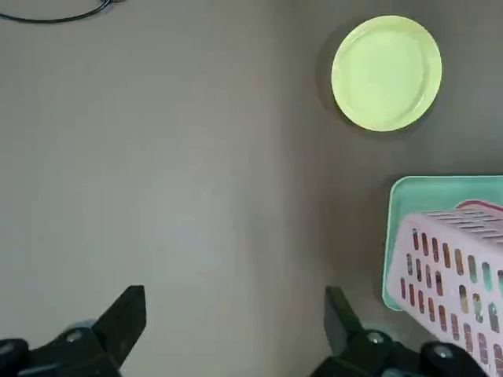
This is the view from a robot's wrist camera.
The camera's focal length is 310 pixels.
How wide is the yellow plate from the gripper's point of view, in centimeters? From the image, the width of the yellow plate is estimated at 18.6 cm.
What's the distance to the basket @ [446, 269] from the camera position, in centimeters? From the viewpoint of this photo, the basket @ [446, 269] is 36.5 cm away.
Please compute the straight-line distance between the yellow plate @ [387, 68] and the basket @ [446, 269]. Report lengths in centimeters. The estimated distance from the basket @ [446, 269] to the yellow plate @ [387, 68] is 34.3 cm.
